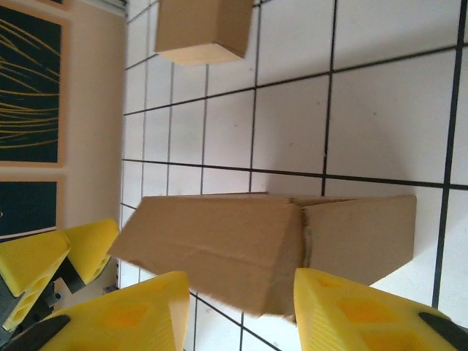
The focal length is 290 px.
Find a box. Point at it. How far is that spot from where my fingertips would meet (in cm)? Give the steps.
Where the fingertips would meet: pixel (240, 285), depth ~ 9.3 cm
Box: pixel (241, 245), depth ~ 13.2 cm
Forward = object depth - fingertip depth = 13.2 - 9.3 = 3.9 cm
Right of the fingertips ~ 0.2 cm
Down from the fingertips ~ -0.4 cm
Straight-line distance = sqrt(forward**2 + right**2 + down**2) = sqrt(3.9**2 + 0.2**2 + (-0.4)**2) = 3.9 cm
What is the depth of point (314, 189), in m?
0.291
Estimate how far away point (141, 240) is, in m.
0.190
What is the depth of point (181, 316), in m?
0.084
